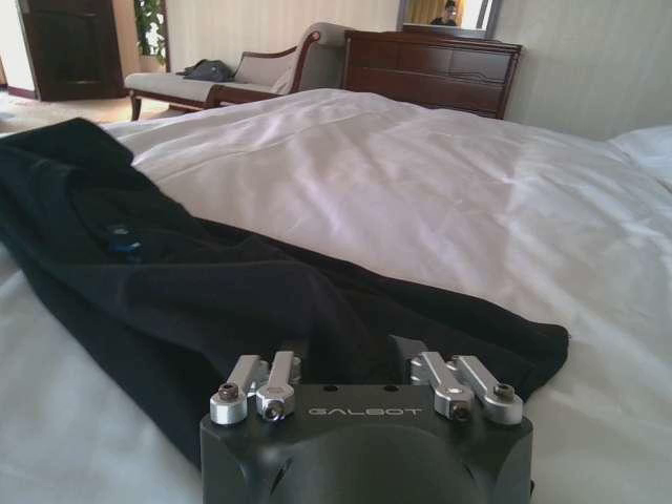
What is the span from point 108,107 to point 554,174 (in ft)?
14.552

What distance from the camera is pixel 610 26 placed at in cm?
256.0

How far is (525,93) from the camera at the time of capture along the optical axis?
2891 mm

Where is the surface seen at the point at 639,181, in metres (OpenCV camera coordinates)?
(0.521, -0.124, 0.687)

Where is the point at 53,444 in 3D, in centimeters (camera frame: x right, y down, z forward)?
(-13.3, 9.1, 19.5)

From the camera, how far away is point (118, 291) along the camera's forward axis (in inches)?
9.92

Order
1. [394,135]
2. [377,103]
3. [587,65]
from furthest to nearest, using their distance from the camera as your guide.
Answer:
1. [587,65]
2. [377,103]
3. [394,135]

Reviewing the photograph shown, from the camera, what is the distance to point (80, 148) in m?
0.380

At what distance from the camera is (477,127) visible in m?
1.053

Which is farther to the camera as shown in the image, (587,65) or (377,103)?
(587,65)

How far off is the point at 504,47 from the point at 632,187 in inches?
87.26

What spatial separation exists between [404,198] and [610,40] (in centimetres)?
296.0

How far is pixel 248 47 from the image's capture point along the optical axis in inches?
144.01

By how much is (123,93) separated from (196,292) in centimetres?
521.6

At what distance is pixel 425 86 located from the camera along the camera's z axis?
2.717 m

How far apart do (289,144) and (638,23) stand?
9.648 feet

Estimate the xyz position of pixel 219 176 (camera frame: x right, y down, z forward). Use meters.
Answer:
(-0.140, -0.098, 0.518)

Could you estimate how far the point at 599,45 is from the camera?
261.8cm

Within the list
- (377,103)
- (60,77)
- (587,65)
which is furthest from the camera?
(60,77)

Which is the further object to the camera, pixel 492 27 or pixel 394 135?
pixel 492 27

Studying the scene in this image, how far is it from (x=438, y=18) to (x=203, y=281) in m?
3.297

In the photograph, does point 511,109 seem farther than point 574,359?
Yes

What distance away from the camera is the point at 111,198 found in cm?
35.5
